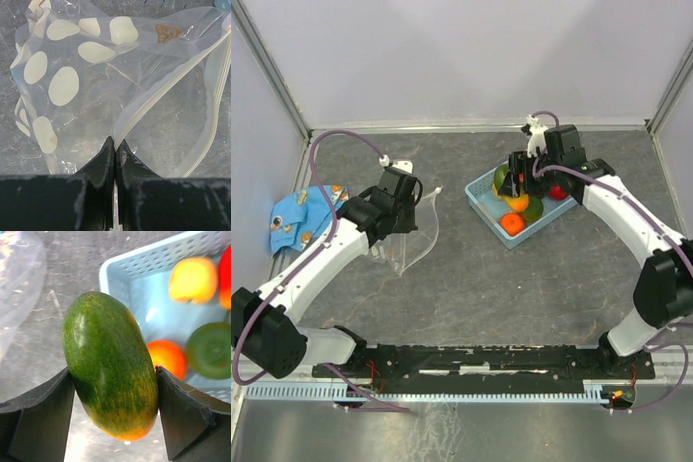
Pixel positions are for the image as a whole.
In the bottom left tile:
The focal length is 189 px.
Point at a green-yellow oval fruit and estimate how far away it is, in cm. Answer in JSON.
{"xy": [108, 361], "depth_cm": 10.5}
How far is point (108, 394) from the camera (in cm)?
10.9
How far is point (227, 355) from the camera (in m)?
0.23
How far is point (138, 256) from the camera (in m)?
0.24
